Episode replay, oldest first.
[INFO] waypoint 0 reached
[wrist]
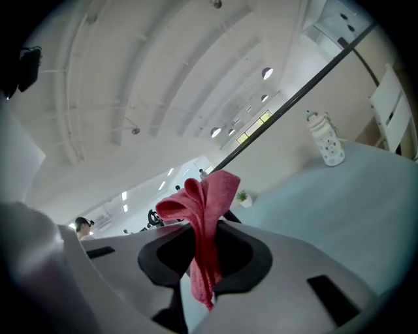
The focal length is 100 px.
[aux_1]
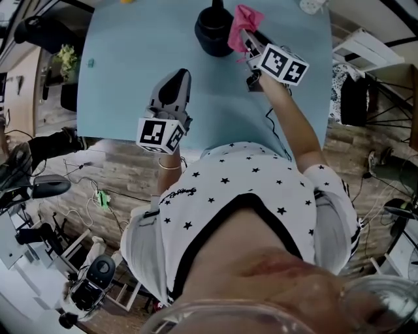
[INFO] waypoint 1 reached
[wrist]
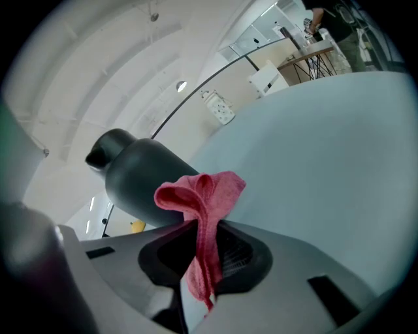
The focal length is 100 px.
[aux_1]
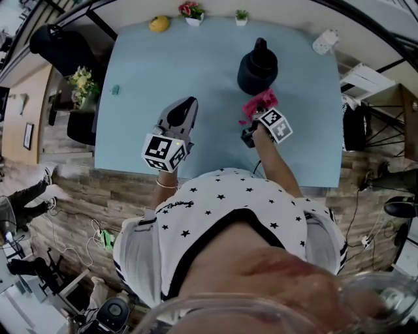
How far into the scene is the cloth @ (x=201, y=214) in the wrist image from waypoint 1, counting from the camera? 0.09 meters.
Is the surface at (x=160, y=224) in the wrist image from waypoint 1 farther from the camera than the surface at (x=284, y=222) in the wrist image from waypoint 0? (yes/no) No.
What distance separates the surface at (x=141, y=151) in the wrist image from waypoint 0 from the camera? 2.84 meters.
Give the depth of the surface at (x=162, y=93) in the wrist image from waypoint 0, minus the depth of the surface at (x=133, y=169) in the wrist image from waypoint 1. 2.23 meters.
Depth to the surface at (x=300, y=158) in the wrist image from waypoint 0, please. 0.33 meters.
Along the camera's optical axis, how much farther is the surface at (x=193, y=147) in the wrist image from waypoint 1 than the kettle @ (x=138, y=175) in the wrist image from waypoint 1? 0.44 meters.
